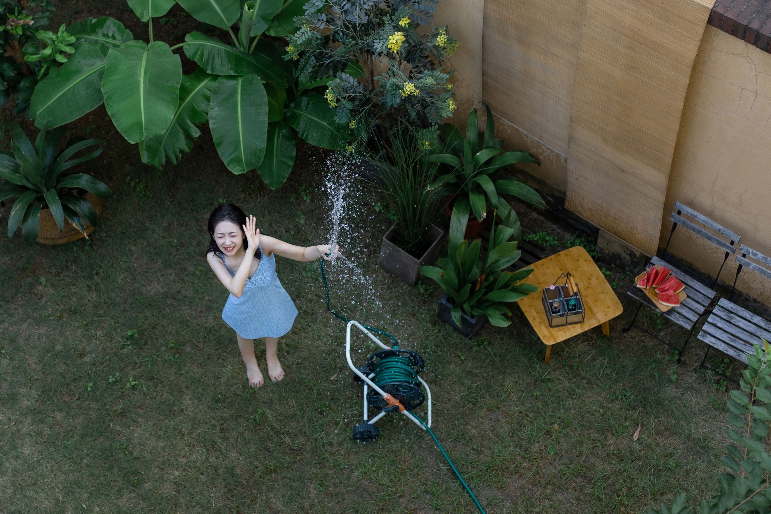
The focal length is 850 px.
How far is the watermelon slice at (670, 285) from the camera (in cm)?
618.4
